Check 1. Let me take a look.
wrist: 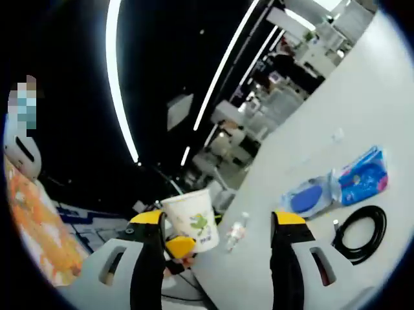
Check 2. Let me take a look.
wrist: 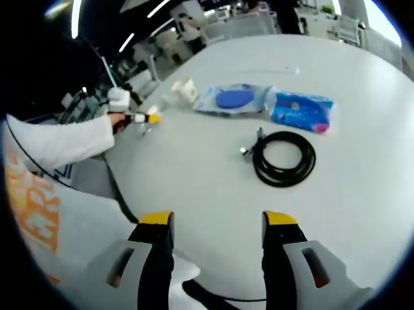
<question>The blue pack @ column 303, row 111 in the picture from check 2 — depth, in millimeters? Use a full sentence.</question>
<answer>Measured from the camera, the blue pack @ column 303, row 111 in the picture from check 2 is 231mm away.</answer>
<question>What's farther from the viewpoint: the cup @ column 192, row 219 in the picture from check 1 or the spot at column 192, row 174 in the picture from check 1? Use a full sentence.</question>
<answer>Given the cup @ column 192, row 219 in the picture from check 1 and the spot at column 192, row 174 in the picture from check 1, the farther one from the lens is the spot at column 192, row 174 in the picture from check 1.</answer>
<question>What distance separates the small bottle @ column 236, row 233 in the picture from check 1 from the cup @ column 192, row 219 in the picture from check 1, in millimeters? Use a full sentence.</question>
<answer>Measured point to point, the small bottle @ column 236, row 233 in the picture from check 1 and the cup @ column 192, row 219 in the picture from check 1 are 368mm apart.</answer>
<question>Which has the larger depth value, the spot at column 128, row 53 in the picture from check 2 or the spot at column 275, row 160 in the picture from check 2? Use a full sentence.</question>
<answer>When the spot at column 128, row 53 in the picture from check 2 and the spot at column 275, row 160 in the picture from check 2 are compared by camera distance, the farther is the spot at column 128, row 53 in the picture from check 2.</answer>
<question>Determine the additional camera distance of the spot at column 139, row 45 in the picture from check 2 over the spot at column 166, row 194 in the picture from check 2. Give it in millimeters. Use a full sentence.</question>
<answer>From the camera, the spot at column 139, row 45 in the picture from check 2 is more distant than the spot at column 166, row 194 in the picture from check 2 by 2842mm.</answer>
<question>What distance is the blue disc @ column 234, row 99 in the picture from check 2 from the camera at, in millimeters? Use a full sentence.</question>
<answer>The blue disc @ column 234, row 99 in the picture from check 2 has a depth from the camera of 332mm.</answer>
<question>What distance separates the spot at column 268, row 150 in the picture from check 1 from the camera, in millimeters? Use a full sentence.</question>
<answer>The range from the camera to the spot at column 268, row 150 in the picture from check 1 is 926mm.</answer>
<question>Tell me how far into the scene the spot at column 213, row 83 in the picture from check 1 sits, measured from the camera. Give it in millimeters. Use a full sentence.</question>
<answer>Looking through the camera, the spot at column 213, row 83 in the picture from check 1 is about 4081mm away.</answer>
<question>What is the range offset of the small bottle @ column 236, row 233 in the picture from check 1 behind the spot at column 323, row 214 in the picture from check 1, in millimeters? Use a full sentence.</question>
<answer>Along the viewing axis, the small bottle @ column 236, row 233 in the picture from check 1 lies beyond the spot at column 323, row 214 in the picture from check 1 by 227mm.</answer>
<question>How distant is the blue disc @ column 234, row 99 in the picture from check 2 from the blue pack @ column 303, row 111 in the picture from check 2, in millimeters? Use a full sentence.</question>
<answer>From the blue pack @ column 303, row 111 in the picture from check 2 to the blue disc @ column 234, row 99 in the picture from check 2 it is 173mm.</answer>
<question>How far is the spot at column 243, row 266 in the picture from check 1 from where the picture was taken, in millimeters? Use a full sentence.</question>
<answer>The distance from the camera to the spot at column 243, row 266 in the picture from check 1 comes out to 300mm.</answer>
